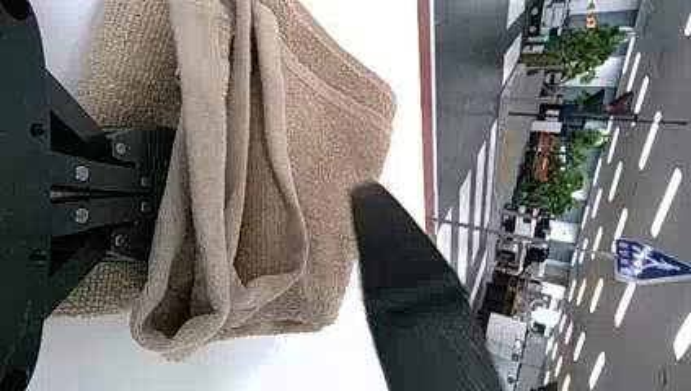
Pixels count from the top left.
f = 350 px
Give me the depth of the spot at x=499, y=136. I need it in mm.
6694 millimetres
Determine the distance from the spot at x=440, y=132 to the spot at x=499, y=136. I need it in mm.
3671 millimetres
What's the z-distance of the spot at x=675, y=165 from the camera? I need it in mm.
5628 millimetres
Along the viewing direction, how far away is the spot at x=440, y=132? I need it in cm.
362.0 centimetres
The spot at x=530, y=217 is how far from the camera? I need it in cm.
750.3 centimetres
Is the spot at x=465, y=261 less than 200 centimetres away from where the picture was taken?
no
